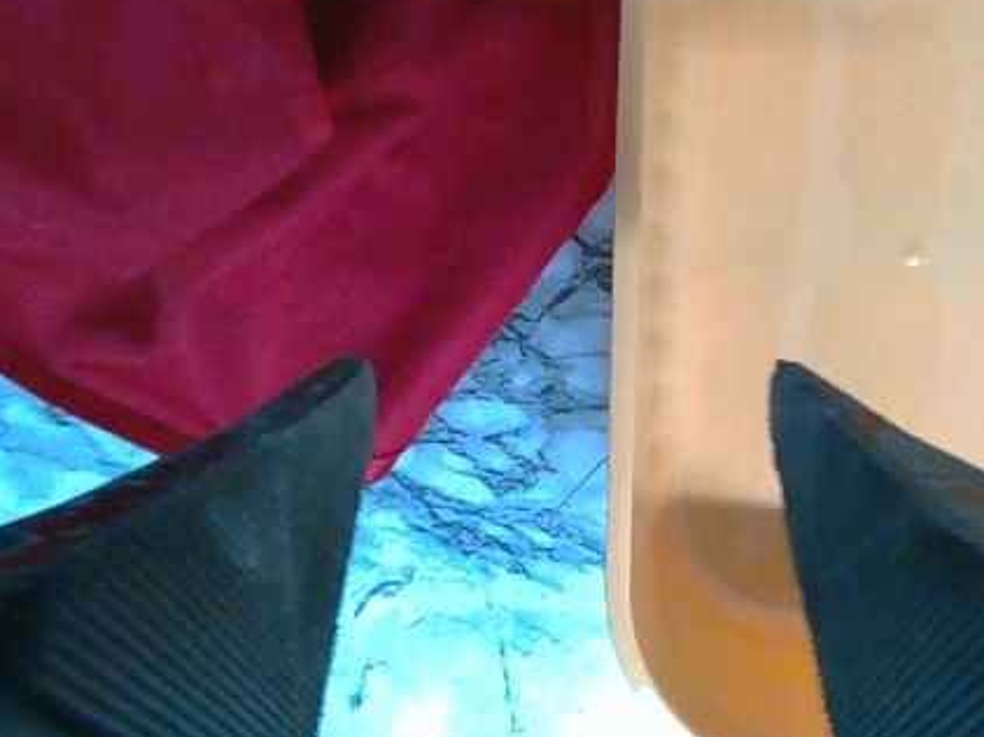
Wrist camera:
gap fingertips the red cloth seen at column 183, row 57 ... 12.9 centimeters
